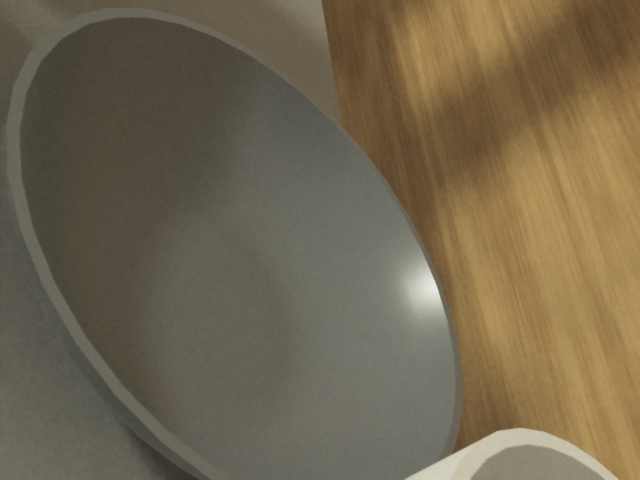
Q: Could you estimate how far the surface at (248, 190) is from the camera?
[A] 590 millimeters
[B] 294 millimeters
[C] 1188 millimeters
[D] 2389 millimeters
A: [B]
Q: Estimate the real-world distance between the surface at (257, 305) and the surface at (634, 292).
[A] 176 millimeters
[B] 289 millimeters
A: [B]
Q: If I'm looking through this camera, how far away is the bowl near (226, 257)?
[A] 276 millimeters
[B] 143 millimeters
[C] 1025 millimeters
[D] 532 millimeters
A: [A]
Q: By how much does the camera's distance to the surface at (634, 292) exceed its distance to the surface at (257, 305)?
[A] 119 millimeters
[B] 229 millimeters
A: [B]
